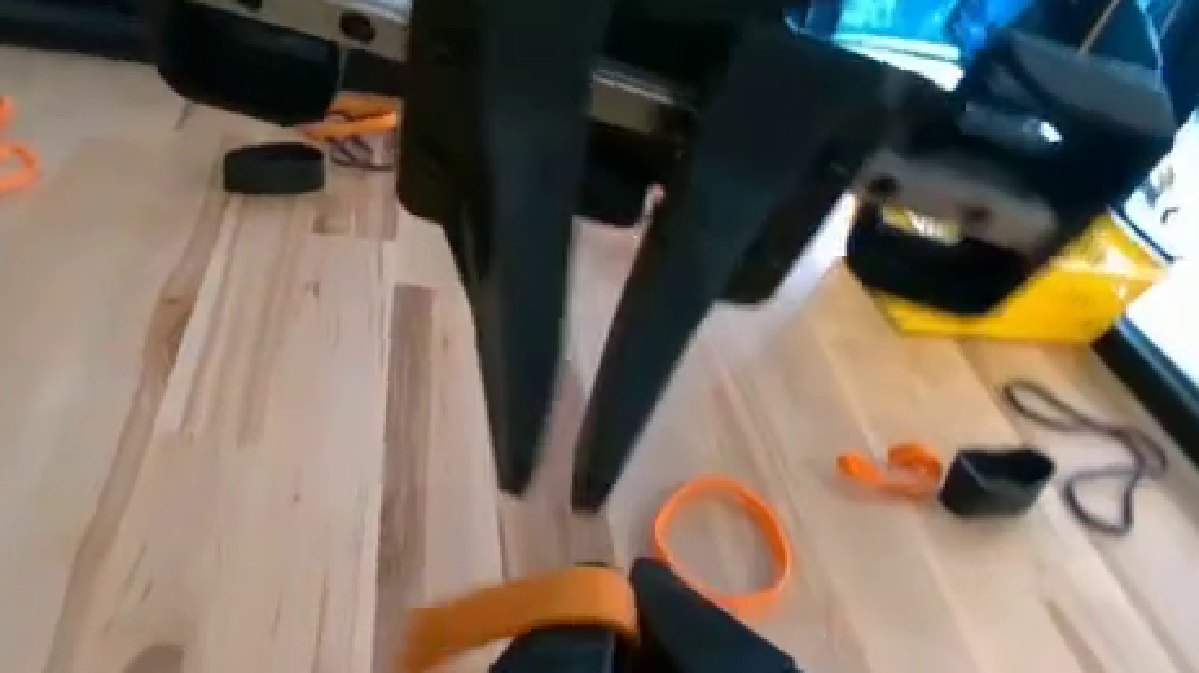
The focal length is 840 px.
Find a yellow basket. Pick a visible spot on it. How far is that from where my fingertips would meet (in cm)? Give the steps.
Where the fingertips would meet: pixel (630, 598), depth ≈ 10.9 cm
Yellow basket: pixel (1068, 306), depth ≈ 46.6 cm
Ahead = object depth - fingertip depth = 46.6 - 10.9 = 35.7 cm
Right of the fingertips ≈ 27.9 cm
Down from the fingertips ≈ -10.1 cm
Straight-line distance = √(ahead² + right² + down²) = √(35.7² + 27.9² + (-10.1)²) = 46.4 cm
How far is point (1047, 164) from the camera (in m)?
0.160
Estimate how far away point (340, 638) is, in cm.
27.2
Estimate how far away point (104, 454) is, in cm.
30.8
